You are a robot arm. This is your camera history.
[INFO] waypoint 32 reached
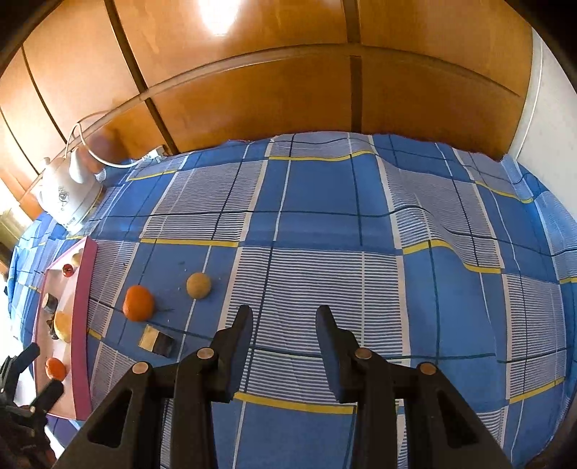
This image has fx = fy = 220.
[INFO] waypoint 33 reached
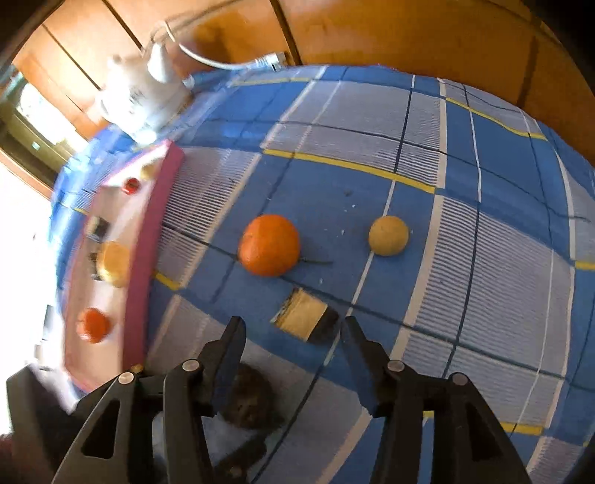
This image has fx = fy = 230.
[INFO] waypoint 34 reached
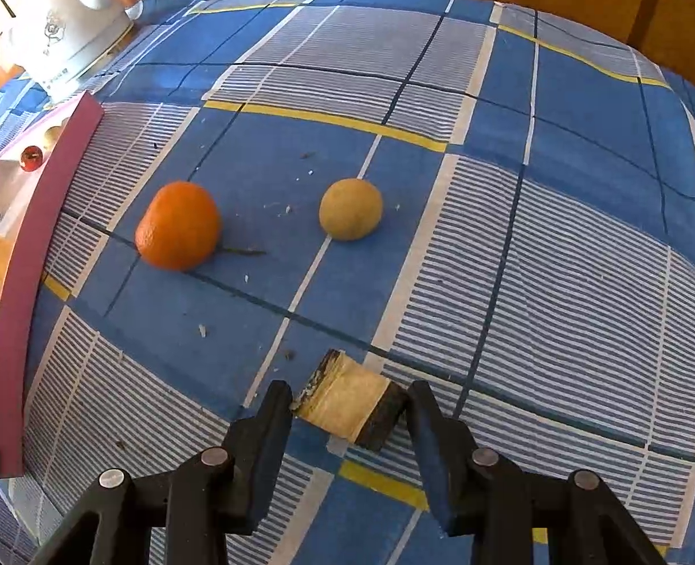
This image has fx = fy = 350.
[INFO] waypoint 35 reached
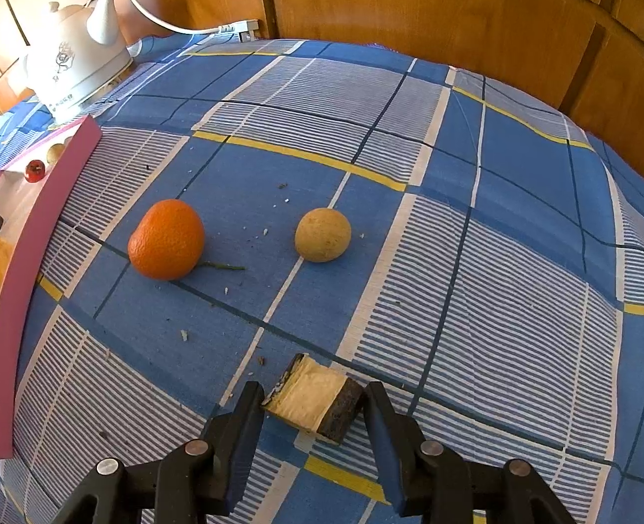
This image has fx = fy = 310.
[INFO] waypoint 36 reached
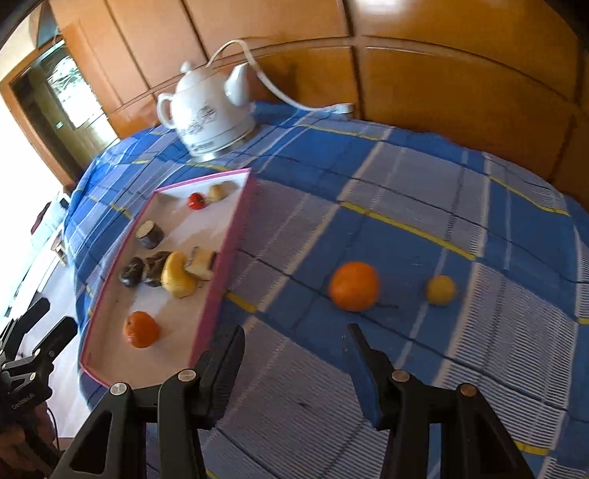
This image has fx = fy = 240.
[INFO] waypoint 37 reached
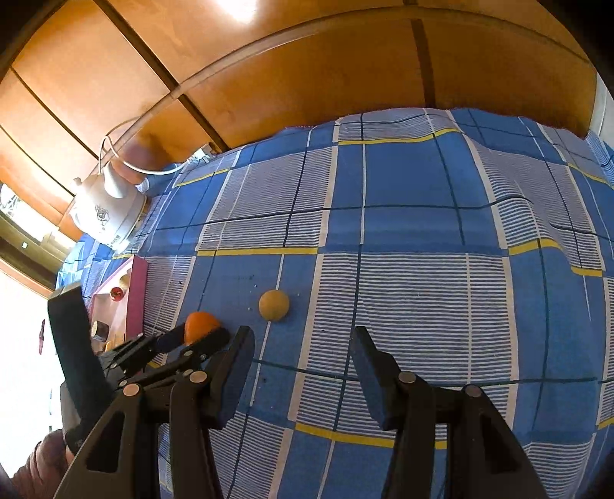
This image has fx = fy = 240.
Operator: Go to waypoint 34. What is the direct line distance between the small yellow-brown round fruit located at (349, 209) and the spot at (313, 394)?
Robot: My estimate is 7.4 cm.
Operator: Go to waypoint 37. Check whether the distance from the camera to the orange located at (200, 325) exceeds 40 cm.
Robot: No
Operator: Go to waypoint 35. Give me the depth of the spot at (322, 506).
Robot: 9.5 cm from the camera.
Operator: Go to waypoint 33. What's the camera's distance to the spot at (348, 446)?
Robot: Roughly 10.7 cm from the viewpoint.
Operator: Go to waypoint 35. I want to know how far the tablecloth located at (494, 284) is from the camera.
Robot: 14.4 cm, roughly.
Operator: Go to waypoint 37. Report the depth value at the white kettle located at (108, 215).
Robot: Approximately 34.1 cm.
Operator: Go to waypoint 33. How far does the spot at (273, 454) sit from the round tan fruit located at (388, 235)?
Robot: The distance is about 16.6 cm.
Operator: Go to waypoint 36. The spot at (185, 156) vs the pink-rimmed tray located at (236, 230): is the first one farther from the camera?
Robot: Yes
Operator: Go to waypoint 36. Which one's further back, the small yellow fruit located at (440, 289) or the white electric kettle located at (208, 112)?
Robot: The white electric kettle is the more distant one.
